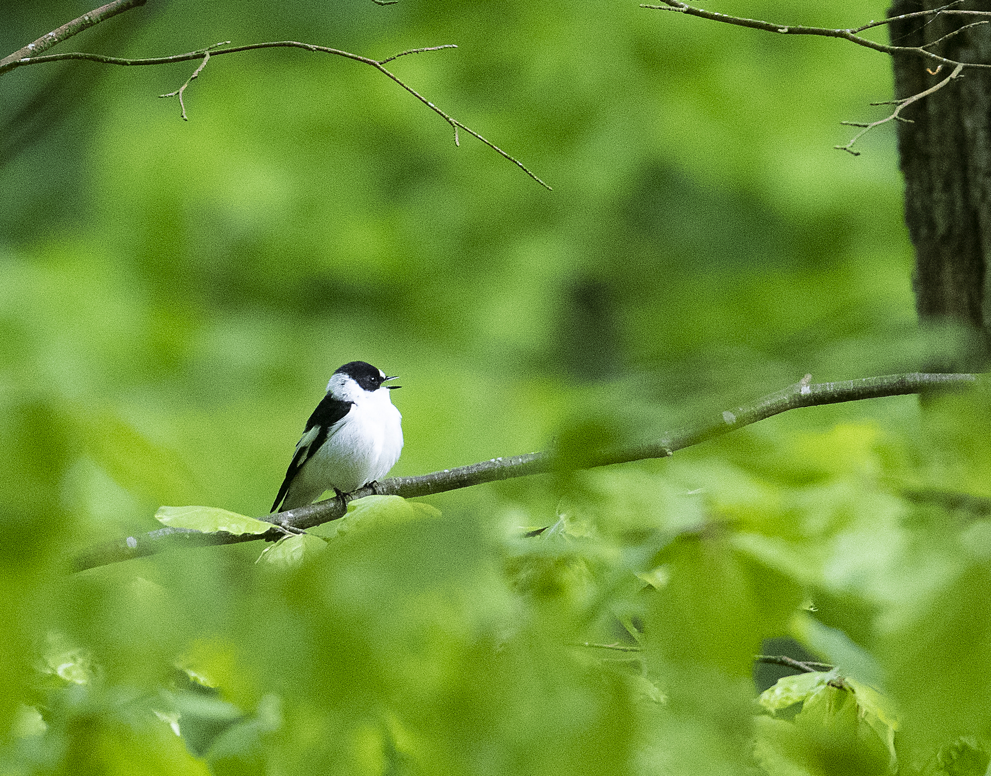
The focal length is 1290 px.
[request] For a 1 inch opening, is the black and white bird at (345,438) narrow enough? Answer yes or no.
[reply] No
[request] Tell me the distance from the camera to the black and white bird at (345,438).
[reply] About 36 inches from the camera.
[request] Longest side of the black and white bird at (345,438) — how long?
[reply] It comes to about 5 inches.
